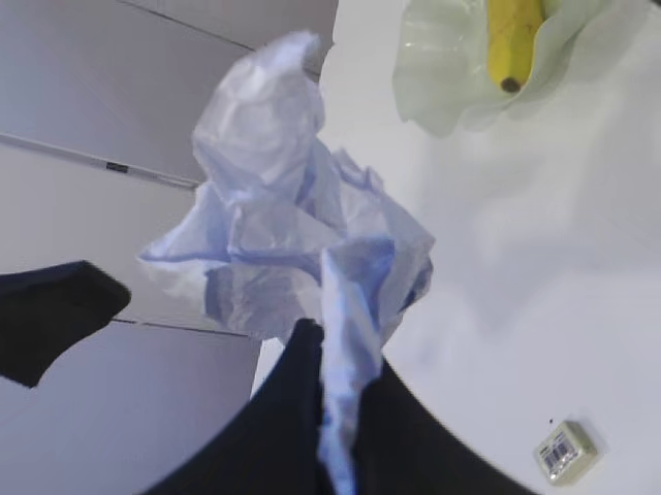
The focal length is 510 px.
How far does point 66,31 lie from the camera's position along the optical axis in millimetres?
1206

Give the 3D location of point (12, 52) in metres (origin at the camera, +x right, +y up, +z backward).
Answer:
(-0.718, 0.397, -1.145)

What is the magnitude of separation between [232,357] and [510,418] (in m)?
1.131

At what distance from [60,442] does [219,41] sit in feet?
3.540

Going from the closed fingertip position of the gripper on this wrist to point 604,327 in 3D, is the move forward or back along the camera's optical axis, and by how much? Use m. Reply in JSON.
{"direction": "forward", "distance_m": 0.187}

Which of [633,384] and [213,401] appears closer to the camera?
[633,384]

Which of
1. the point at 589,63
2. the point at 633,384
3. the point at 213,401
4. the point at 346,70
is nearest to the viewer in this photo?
the point at 633,384

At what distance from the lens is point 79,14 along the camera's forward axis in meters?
1.226

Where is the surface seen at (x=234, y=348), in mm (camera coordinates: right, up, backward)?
(-269, -330, -1397)

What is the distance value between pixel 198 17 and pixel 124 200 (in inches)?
20.68

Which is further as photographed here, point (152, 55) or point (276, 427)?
point (152, 55)

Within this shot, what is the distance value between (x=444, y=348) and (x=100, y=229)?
1020 millimetres

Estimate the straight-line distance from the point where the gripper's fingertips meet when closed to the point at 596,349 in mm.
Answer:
253

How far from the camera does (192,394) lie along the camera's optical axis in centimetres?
133.6

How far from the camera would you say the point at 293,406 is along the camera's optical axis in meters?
0.081

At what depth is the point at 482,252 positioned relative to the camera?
417 millimetres

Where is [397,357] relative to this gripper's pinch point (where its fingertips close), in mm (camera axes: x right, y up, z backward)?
(64, -100, -374)

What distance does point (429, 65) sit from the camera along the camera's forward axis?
0.498 metres

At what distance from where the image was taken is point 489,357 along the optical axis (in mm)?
386

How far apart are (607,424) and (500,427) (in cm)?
8.4

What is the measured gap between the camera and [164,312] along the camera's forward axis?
1310mm

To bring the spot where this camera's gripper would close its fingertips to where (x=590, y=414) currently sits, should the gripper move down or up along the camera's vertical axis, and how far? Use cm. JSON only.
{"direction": "down", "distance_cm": 8.5}

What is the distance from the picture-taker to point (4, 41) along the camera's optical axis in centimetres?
114.2

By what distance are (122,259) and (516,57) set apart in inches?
43.93

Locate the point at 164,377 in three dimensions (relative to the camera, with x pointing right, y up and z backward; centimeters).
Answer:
(-43.4, -38.7, -131.6)

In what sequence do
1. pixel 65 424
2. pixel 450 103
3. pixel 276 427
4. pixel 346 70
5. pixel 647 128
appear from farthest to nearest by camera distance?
pixel 65 424 → pixel 346 70 → pixel 450 103 → pixel 647 128 → pixel 276 427
